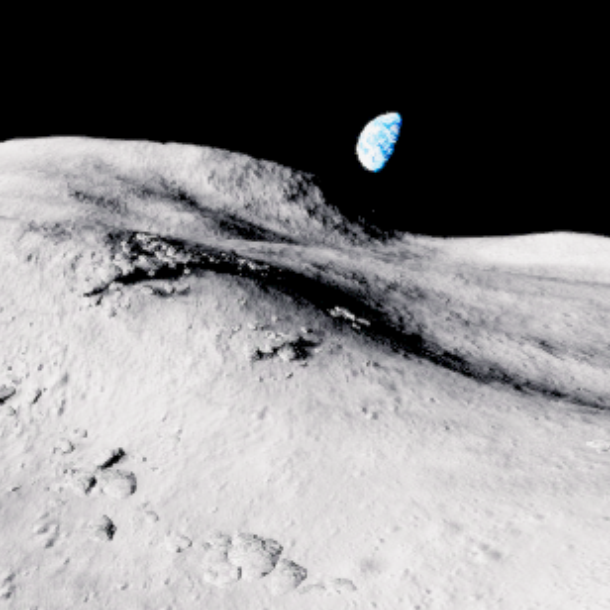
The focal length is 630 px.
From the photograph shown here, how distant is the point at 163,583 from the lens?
69.5 ft

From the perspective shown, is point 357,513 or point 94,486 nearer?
point 357,513

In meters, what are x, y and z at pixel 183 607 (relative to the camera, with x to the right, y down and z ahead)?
(-4.07, 10.09, 19.65)

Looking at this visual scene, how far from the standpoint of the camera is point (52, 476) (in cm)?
2871

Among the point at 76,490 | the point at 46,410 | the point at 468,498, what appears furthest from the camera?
the point at 46,410

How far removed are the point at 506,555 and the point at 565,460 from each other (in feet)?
23.4

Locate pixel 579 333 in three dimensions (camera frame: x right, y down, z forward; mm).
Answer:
(26974, 3427, 67145)

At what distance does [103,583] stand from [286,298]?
96.9ft

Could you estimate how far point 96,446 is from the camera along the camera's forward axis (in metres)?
30.8

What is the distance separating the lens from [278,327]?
42195mm

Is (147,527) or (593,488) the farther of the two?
(147,527)

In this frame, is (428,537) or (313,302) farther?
(313,302)

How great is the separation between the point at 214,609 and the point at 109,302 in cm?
2651

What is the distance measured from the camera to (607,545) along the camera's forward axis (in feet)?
60.8

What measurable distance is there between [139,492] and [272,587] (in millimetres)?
9791

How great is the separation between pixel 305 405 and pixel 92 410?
38.5ft

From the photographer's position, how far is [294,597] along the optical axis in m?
19.4

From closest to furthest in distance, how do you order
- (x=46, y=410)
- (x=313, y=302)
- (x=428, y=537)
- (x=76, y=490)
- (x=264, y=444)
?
(x=428, y=537), (x=76, y=490), (x=264, y=444), (x=46, y=410), (x=313, y=302)

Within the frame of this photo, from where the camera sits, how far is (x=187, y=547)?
23259 mm

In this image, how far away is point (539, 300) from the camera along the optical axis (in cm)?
8459

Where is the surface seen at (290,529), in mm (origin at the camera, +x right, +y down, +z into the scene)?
(-614, 8663, 23397)

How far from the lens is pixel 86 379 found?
35.6 metres

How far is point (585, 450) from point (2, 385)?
29.7m
